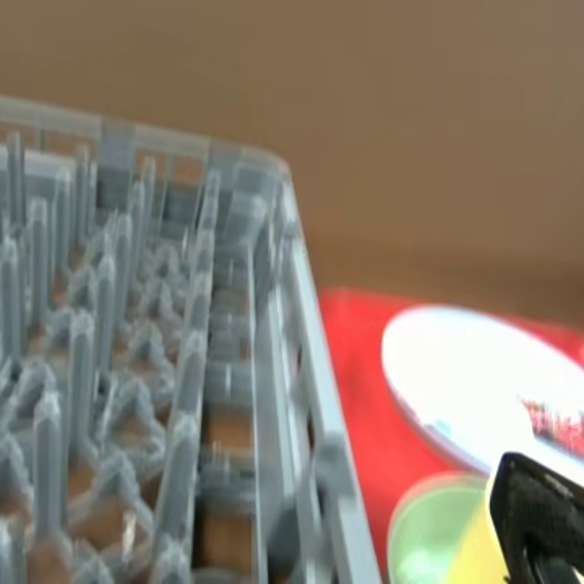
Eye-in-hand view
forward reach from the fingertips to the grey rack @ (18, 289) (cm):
19.3
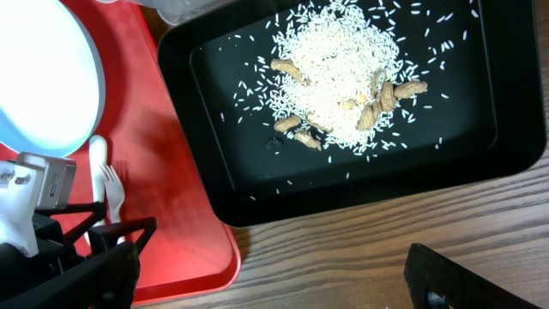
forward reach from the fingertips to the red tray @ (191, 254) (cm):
17.7
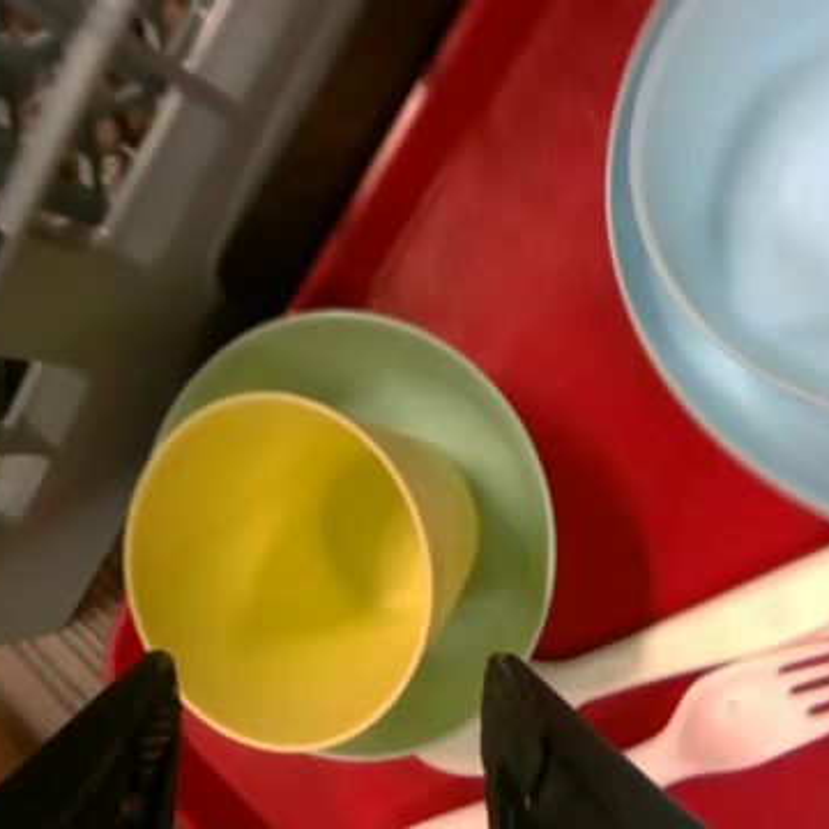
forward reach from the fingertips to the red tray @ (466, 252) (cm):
16.0
